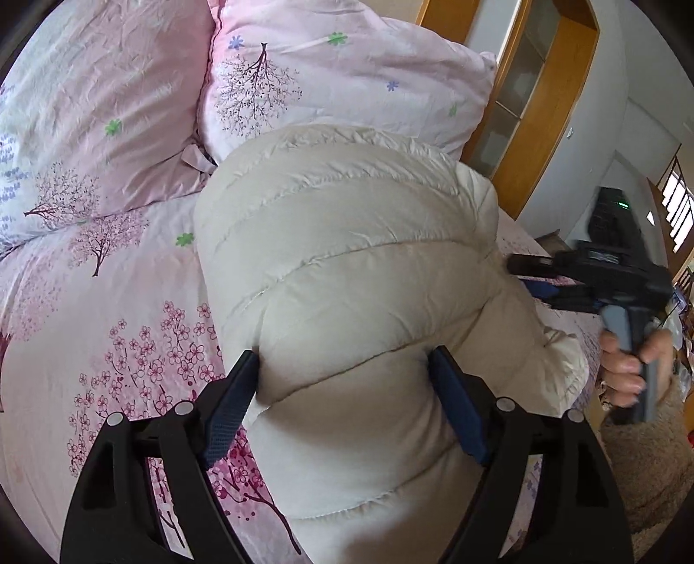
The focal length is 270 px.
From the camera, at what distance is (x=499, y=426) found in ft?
0.209

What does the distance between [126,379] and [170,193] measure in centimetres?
26.1

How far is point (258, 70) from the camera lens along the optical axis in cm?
26.2

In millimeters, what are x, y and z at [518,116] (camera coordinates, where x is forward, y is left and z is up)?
(1239, -1149, 1102)

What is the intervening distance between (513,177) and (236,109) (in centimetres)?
181.2

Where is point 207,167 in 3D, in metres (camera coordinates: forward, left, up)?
(0.328, 0.203, 0.168)

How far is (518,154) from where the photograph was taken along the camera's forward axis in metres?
1.364

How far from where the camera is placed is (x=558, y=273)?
0.717 feet

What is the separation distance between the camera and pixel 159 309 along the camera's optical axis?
19.5cm

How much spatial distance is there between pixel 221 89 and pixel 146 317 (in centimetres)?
30.9

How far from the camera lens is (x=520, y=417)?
0.207 feet

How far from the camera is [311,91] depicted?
0.988 feet

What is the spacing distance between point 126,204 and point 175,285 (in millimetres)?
170

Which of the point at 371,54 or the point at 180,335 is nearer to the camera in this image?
the point at 180,335

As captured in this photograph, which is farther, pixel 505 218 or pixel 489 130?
pixel 489 130

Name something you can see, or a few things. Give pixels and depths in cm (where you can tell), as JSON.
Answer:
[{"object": "cream quilted jacket", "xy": [347, 268]}, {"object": "bed", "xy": [130, 303], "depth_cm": 18.7}]

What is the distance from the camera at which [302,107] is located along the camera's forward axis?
315 millimetres

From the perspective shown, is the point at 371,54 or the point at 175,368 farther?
the point at 371,54
